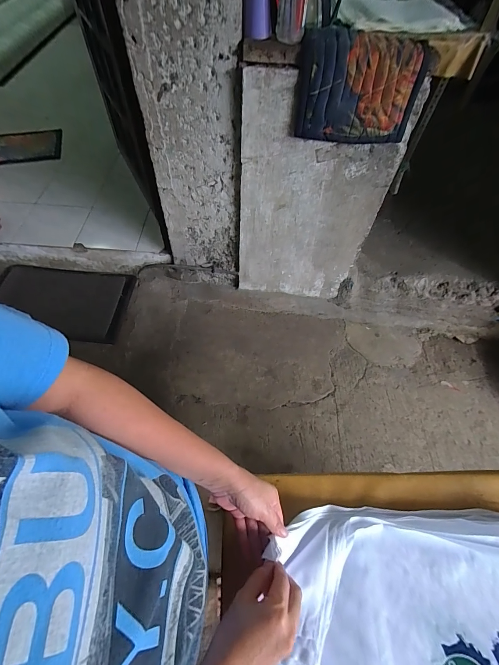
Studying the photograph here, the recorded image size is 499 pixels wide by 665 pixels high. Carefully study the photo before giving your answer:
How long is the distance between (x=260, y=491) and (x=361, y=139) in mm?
1023

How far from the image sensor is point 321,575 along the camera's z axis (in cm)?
43.1

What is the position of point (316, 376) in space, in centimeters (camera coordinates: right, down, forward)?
(31.4, 20.7, 145.3)

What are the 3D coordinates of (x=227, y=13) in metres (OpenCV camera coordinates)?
(-0.053, -0.777, 0.754)

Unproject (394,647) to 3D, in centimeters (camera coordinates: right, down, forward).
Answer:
(19.0, 41.3, 40.6)

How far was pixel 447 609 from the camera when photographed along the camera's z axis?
431mm

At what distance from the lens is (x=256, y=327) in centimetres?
152.1

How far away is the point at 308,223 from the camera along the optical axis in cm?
123.8

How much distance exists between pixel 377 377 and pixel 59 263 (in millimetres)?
1690

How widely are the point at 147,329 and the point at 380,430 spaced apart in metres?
1.147

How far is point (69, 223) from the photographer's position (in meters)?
1.537

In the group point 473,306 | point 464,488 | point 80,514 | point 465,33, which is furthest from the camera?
point 473,306

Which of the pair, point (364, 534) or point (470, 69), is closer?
point (364, 534)

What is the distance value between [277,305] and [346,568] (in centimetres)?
124.1

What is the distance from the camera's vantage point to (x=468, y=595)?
0.439 metres

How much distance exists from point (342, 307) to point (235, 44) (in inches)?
45.66

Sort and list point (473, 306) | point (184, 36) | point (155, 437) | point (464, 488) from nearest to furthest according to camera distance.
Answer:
point (155, 437), point (464, 488), point (184, 36), point (473, 306)

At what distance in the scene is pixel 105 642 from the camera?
189 millimetres

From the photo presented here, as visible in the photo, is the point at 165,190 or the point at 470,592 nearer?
the point at 470,592

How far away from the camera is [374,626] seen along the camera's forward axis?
41.6 cm

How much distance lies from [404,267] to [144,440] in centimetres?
161.0

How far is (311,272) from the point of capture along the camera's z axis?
57.75 inches
